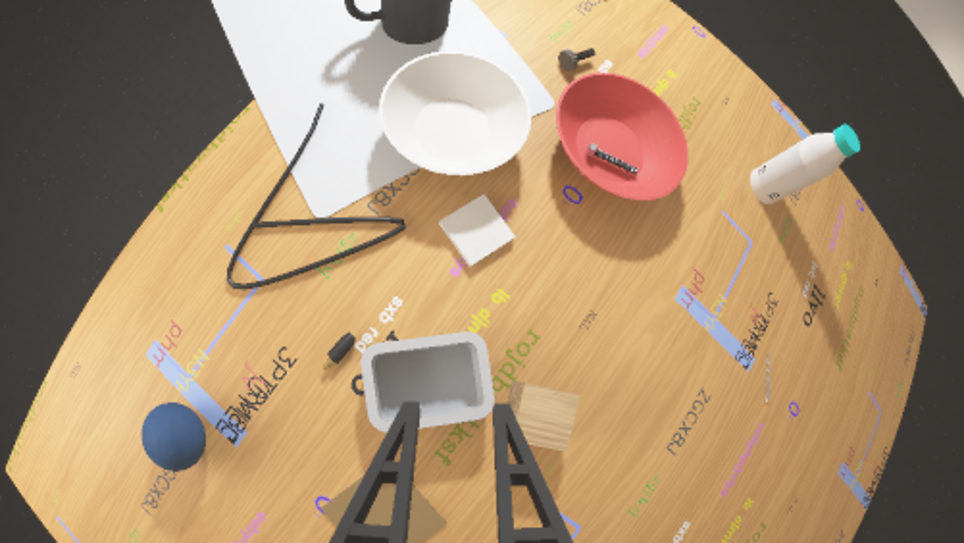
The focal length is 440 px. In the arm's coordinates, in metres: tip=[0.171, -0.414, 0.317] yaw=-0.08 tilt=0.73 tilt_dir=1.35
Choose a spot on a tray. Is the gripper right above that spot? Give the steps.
Tray: pixel (428, 380)
Where the gripper would land, going straight down: (426, 384)
Offset right in the picture ≈ 0.001 m
Offset up in the picture ≈ 0.004 m
Picture right, in the arm's axes = (cos(yaw), sin(yaw)) = (cos(-0.08), sin(-0.08)) = (0.997, -0.080)
Picture up, in the arm's axes = (-sin(yaw), cos(yaw)) = (0.080, 0.997)
Move = offset right × picture right + offset up × picture up = 0.001 × (0.997, -0.080) + 0.004 × (0.080, 0.997) = (0.001, 0.004) m
Goal = tip + move = (0.171, -0.414) + (0.001, 0.004) = (0.172, -0.410) m
Distance to move = √(0.001² + 0.004²) = 0.004 m
Lined up (within 0.02 m)? 0.004 < 0.02, so yes
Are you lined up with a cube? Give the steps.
Cube: pixel (543, 414)
Where the gripper would land, going straight down: (426, 384)
Offset right in the picture ≈ 0.085 m
Offset up in the picture ≈ -0.021 m
Picture right, in the arm's axes = (cos(yaw), sin(yaw)) = (cos(-0.08), sin(-0.08)) = (0.997, -0.080)
Picture up, in the arm's axes = (-sin(yaw), cos(yaw)) = (0.080, 0.997)
Move = offset right × picture right + offset up × picture up = 0.085 × (0.997, -0.080) + (-0.021) × (0.080, 0.997) = (0.083, -0.028) m
Goal = tip + move = (0.171, -0.414) + (0.083, -0.028) = (0.254, -0.442) m
Distance to move = √(0.083² + (-0.028)²) = 0.088 m
Lined up (within 0.02 m)? 0.088 ≥ 0.02, so no
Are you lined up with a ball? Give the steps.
Ball: pixel (174, 436)
Where the gripper would land, going straight down: (426, 384)
Offset right in the picture ≈ -0.197 m
Offset up in the picture ≈ -0.048 m
Picture right, in the arm's axes = (cos(yaw), sin(yaw)) = (cos(-0.08), sin(-0.08)) = (0.997, -0.080)
Picture up, in the arm's axes = (-sin(yaw), cos(yaw)) = (0.080, 0.997)
Move = offset right × picture right + offset up × picture up = -0.197 × (0.997, -0.080) + (-0.048) × (0.080, 0.997) = (-0.200, -0.032) m
Goal = tip + move = (0.171, -0.414) + (-0.200, -0.032) = (-0.029, -0.446) m
Distance to move = √((-0.200)² + (-0.032)²) = 0.203 m
Lined up (within 0.02 m)? 0.203 ≥ 0.02, so no
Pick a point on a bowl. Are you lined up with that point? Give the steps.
Bowl: pixel (455, 112)
Where the gripper would land, going straight down: (426, 384)
Offset right in the picture ≈ 0.017 m
Offset up in the picture ≈ 0.248 m
Picture right, in the arm's axes = (cos(yaw), sin(yaw)) = (cos(-0.08), sin(-0.08)) = (0.997, -0.080)
Picture up, in the arm's axes = (-sin(yaw), cos(yaw)) = (0.080, 0.997)
Move = offset right × picture right + offset up × picture up = 0.017 × (0.997, -0.080) + 0.248 × (0.080, 0.997) = (0.037, 0.246) m
Goal = tip + move = (0.171, -0.414) + (0.037, 0.246) = (0.208, -0.168) m
Distance to move = √(0.037² + 0.246²) = 0.249 m
Lined up (within 0.02 m)? 0.249 ≥ 0.02, so no
